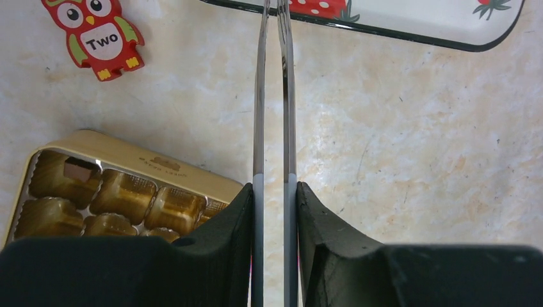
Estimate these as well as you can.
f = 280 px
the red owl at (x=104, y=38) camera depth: 21.9 cm.
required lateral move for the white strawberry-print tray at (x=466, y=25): Right.
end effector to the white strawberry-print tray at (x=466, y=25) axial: 21.2 cm.
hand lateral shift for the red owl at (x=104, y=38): 13.8 cm left.
